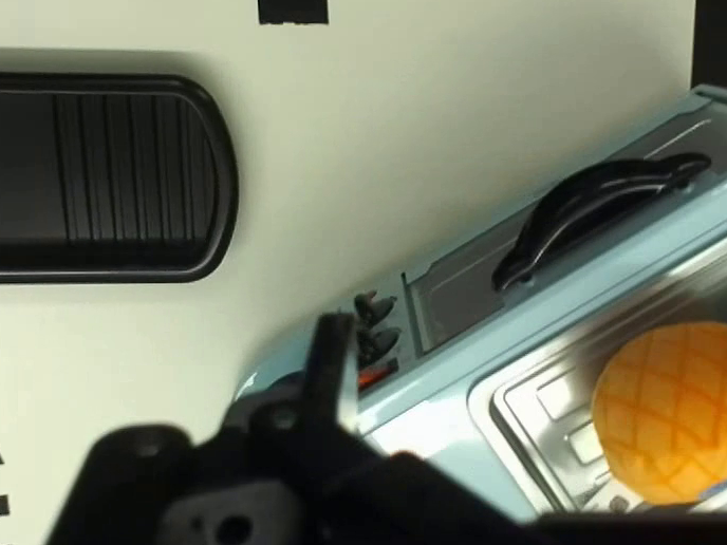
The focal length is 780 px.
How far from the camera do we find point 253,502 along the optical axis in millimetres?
116

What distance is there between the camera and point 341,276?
0.610 meters

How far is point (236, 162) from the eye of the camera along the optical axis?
1.906 feet

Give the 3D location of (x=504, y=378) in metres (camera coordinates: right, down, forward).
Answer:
(0.078, 0.059, 0.427)

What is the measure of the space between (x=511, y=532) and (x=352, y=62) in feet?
1.654

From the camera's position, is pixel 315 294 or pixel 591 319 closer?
pixel 591 319

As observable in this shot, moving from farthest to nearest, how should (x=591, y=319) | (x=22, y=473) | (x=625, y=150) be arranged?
(x=22, y=473)
(x=625, y=150)
(x=591, y=319)

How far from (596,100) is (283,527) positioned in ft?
1.651

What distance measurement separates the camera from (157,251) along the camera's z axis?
59.3 centimetres

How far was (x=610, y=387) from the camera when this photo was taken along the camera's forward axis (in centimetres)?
39.3

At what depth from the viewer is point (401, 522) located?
8.8 cm

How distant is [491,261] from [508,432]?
120mm

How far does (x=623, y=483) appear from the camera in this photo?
39.2cm

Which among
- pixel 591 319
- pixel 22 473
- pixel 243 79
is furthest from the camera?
pixel 22 473

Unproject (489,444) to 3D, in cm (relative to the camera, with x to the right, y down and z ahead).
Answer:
(7.2, 9.7, 44.0)

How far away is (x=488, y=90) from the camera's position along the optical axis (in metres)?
0.559

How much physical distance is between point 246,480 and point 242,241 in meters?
0.496

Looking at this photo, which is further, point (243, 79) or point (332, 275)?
point (332, 275)

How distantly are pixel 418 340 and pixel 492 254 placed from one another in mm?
95

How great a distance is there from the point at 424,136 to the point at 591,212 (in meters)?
0.186

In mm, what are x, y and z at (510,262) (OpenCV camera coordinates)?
(84, -6, 437)

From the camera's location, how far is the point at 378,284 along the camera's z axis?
1.926 feet
